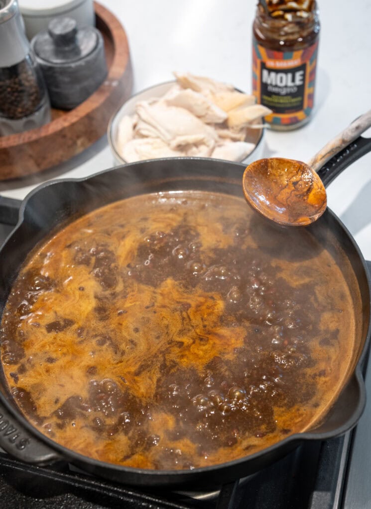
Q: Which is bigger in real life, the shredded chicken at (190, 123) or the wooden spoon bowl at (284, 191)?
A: The shredded chicken
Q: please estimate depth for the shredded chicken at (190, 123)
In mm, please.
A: 810 millimetres
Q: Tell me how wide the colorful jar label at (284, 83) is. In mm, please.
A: 64 millimetres
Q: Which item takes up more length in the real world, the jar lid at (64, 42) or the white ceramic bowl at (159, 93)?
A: The white ceramic bowl
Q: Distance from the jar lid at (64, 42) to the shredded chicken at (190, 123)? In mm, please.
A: 165 millimetres
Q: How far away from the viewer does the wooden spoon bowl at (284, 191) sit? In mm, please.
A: 708 millimetres
